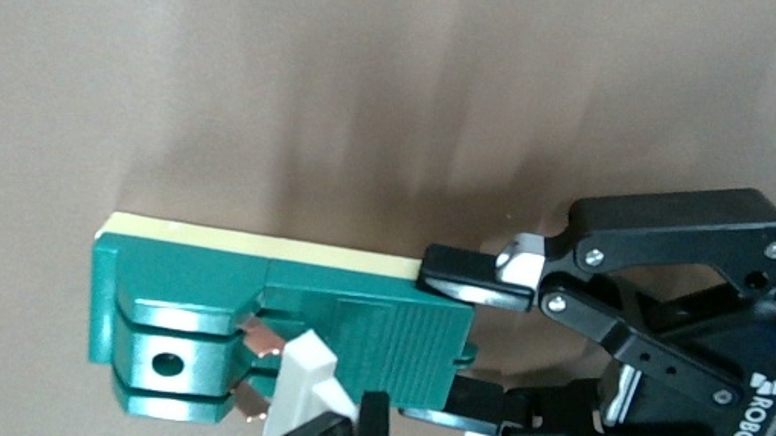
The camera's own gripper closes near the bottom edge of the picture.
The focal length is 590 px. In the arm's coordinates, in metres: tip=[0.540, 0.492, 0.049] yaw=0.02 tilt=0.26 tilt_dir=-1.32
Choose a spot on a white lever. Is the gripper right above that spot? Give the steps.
White lever: at (307, 381)
Spot straight below the gripper: (349, 375)
Error right in the picture: about -0.010 m
Error up in the picture: about 0.023 m
Picture right, in the arm's axes = (cos(yaw), sin(yaw)) = (cos(0.02), sin(0.02)) = (1.000, 0.020)
Picture up, in the arm's axes = (-sin(yaw), cos(yaw)) = (-0.020, 1.000)
Move = error right * picture right + error up * picture up = -0.010 * (1.000, 0.020) + 0.023 * (-0.020, 1.000) = (-0.010, 0.023) m
New position = tip + move = (0.540, 0.492) + (-0.010, 0.023) = (0.530, 0.515) m
Length of the move = sqrt((-0.010)^2 + 0.023^2) = 0.025 m
Lined up (within 0.02 m)? 0.025 >= 0.02, so no
